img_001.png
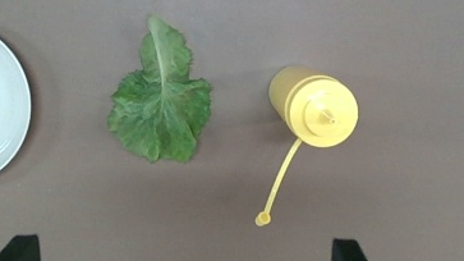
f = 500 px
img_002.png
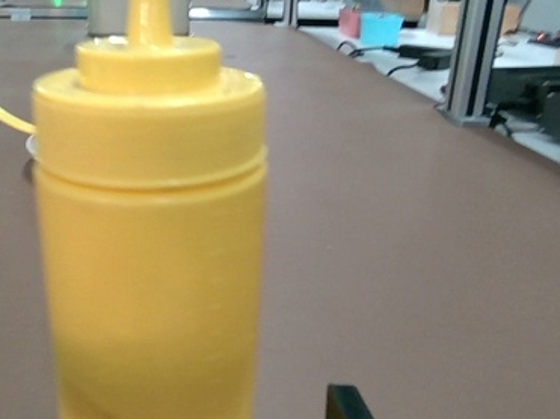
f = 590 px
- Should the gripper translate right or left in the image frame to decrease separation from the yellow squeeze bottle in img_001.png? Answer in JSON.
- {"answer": "right"}
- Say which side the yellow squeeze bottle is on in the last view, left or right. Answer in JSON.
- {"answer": "left"}
